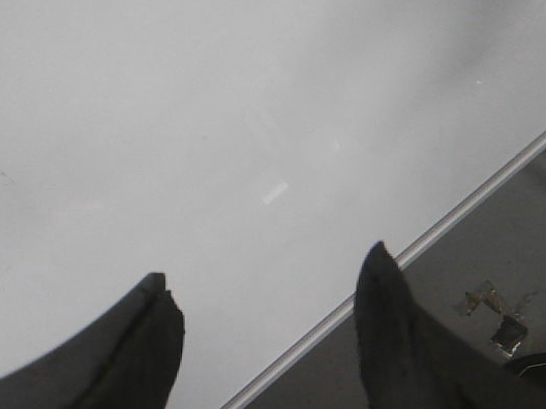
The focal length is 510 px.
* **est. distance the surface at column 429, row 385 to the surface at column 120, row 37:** 10.2in
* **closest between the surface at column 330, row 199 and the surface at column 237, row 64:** the surface at column 237, row 64
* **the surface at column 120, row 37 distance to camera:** 11.0in
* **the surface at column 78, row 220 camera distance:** 12.2in
